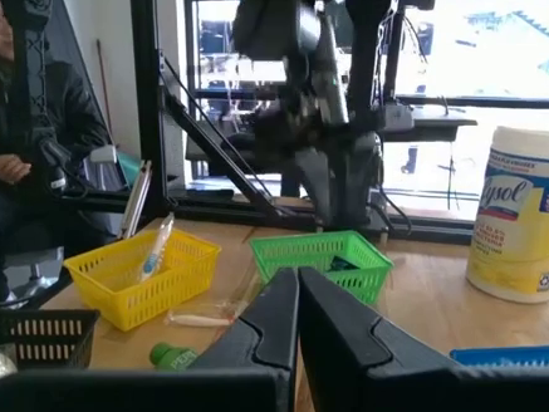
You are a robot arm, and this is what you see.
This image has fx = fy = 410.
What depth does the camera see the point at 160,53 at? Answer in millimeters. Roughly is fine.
671 millimetres.
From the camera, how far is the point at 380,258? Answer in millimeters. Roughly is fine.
493 millimetres.
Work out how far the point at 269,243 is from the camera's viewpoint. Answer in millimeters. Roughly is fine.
538 millimetres.
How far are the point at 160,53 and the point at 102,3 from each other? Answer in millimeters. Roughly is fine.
2846 millimetres.
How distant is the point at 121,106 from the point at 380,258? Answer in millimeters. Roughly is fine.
3114 millimetres.
